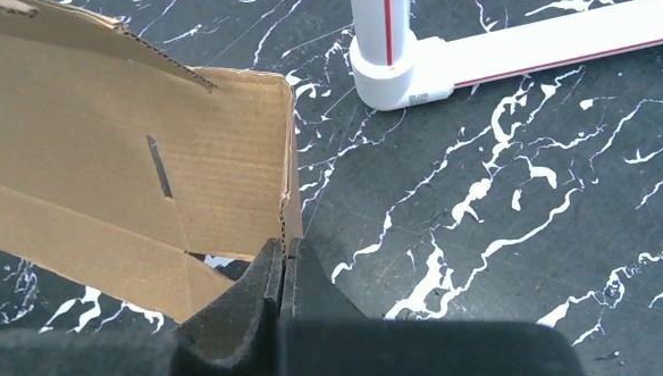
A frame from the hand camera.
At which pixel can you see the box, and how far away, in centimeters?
(58, 141), 20.0 centimeters
